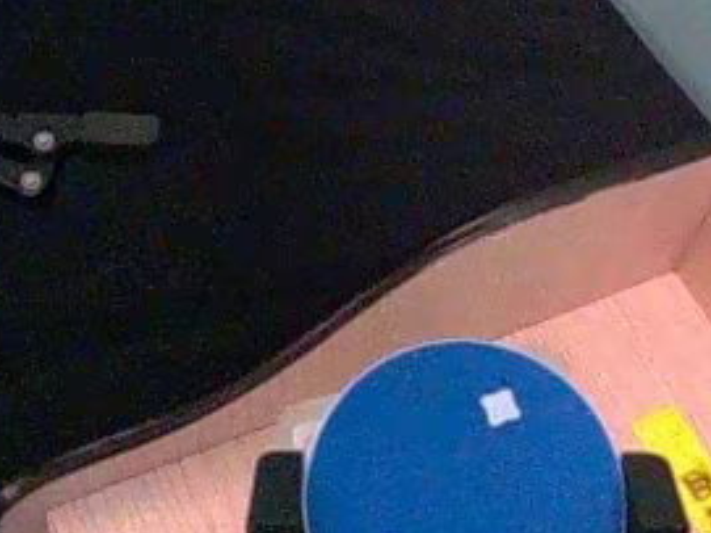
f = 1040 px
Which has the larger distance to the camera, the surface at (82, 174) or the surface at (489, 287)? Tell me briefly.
It's the surface at (82, 174).
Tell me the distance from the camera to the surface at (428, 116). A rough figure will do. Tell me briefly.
It's 17 inches away.
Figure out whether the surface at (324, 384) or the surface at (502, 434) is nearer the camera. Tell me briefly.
The surface at (502, 434).
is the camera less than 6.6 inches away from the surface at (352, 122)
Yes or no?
No.
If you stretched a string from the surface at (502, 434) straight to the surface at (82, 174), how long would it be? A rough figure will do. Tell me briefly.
Approximately 11 inches.
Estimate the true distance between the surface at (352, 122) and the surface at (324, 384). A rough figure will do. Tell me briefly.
Looks like 7 inches.
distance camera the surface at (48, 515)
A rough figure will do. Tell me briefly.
Maybe 9 inches.
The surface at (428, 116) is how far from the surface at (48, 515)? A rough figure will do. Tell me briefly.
9 inches
